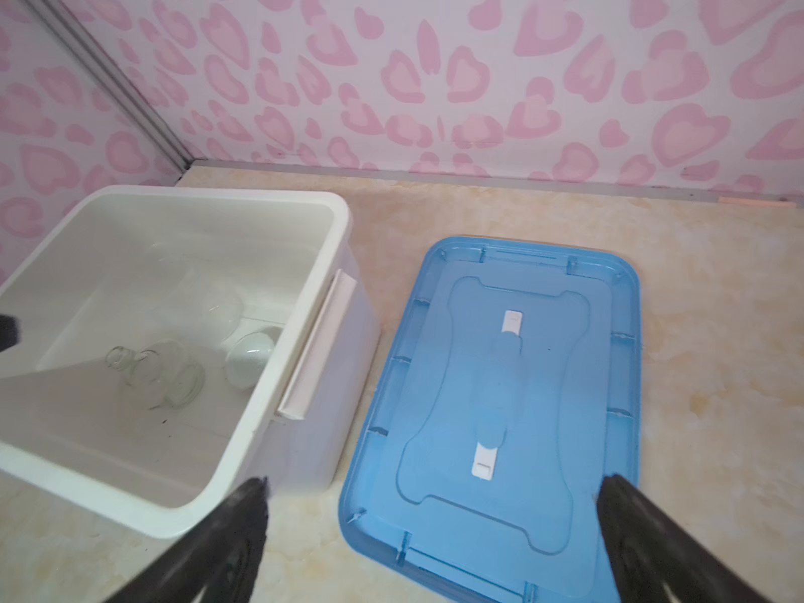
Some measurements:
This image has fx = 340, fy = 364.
1. A puck slides from the flasks horizontally toward the left border of the image. Will it go over the image's central vertical line?
no
2. Should an alarm that triggers when the flasks is right of the gripper in the camera view stay silent?
yes
